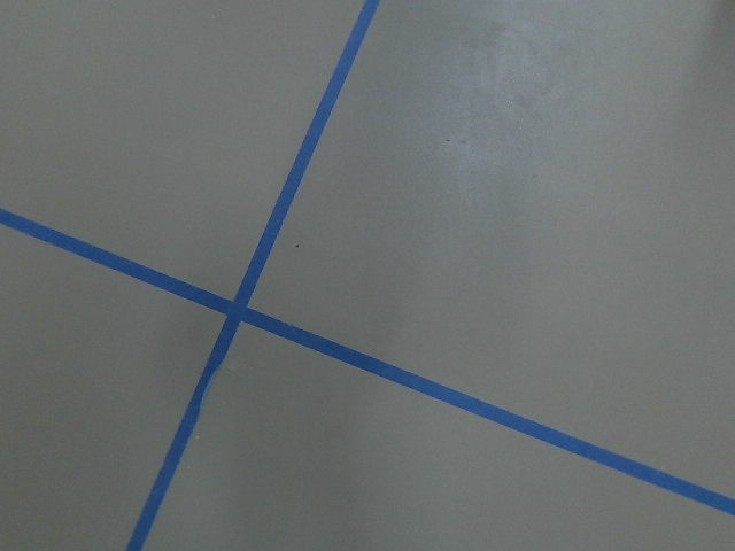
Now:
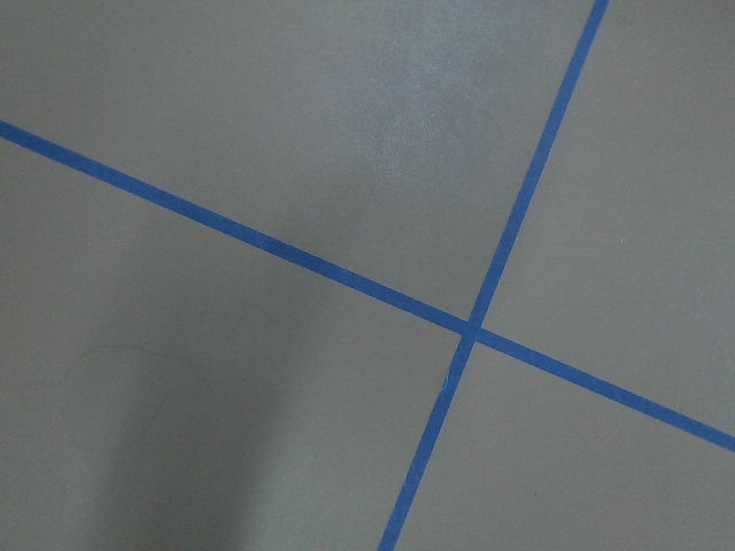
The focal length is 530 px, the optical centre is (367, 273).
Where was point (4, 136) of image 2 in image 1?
[326, 352]
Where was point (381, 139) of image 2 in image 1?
[682, 332]
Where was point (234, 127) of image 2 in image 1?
[538, 330]
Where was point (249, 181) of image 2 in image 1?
[556, 384]
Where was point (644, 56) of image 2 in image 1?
out of view
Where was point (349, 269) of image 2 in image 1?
[659, 468]
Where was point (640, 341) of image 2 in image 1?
out of view
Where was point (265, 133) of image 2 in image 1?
[568, 334]
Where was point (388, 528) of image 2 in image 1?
out of view
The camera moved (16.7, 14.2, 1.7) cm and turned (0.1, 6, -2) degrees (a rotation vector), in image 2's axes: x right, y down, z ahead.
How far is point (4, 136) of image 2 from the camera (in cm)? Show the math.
Match in image 1: (326, 352)
Lens distortion: small
Corrected for the turn = (326, 352) rotated by (-0.1, -6, 2) degrees = (267, 352)
Shift in x = 267 - 4 = 263 px
Pixels from centre = 267 - 367 = -100 px
Depth = (focal length * move right - pixels from centre * move ahead) / shift = (530 * 16.7 - (-100) * 1.7) / 263 = (8851 - (-170)) / 263 = 9021 / 263 = 34.3 cm
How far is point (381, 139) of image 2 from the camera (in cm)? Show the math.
Match in image 1: (682, 332)
Lens distortion: small
Corrected for the turn = (682, 332) rotated by (-0.1, -6, 2) degrees = (609, 339)
Shift in x = 609 - 381 = 228 px
Pixels from centre = 609 - 367 = 242 px
Depth = (focal length * move right - pixels from centre * move ahead) / shift = (530 * 16.7 - 242 * 1.7) / 228 = (8851 - 411.4) / 228 = 8439.6 / 228 = 37.0 cm
